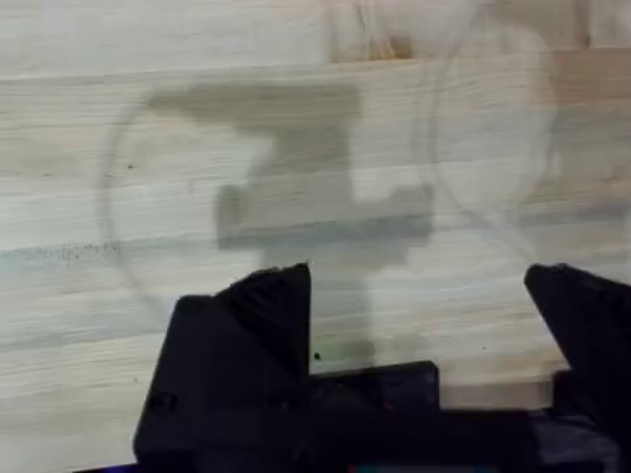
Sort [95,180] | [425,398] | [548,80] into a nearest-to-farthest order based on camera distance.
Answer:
1. [95,180]
2. [548,80]
3. [425,398]

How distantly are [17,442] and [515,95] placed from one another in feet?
1.84

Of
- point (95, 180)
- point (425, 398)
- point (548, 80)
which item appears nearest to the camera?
point (95, 180)

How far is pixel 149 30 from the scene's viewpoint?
38.8 cm

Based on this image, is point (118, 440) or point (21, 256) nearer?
point (21, 256)

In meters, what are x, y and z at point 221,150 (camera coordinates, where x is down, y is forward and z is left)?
(-0.075, 0.415, 0.081)

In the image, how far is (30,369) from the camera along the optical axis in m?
0.43

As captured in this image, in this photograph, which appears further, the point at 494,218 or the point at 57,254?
the point at 494,218

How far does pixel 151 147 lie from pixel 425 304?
0.29m

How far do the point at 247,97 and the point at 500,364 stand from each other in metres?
0.36

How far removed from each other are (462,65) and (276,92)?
0.544ft

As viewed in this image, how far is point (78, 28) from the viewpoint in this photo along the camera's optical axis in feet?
1.25

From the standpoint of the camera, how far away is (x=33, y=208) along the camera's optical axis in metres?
0.41

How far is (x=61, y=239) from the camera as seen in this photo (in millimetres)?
412

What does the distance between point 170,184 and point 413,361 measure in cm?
28.9

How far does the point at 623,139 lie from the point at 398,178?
8.70 inches

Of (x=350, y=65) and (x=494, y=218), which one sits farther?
(x=494, y=218)

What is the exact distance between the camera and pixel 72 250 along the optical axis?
1.363ft

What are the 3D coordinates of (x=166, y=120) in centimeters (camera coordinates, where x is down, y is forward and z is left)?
(-9.8, 40.4, 12.6)

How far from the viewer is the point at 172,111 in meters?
0.40

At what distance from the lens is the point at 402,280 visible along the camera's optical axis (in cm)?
46.0

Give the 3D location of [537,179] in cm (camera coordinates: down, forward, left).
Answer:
(-5.4, 45.6, -21.0)

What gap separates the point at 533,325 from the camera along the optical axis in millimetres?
486
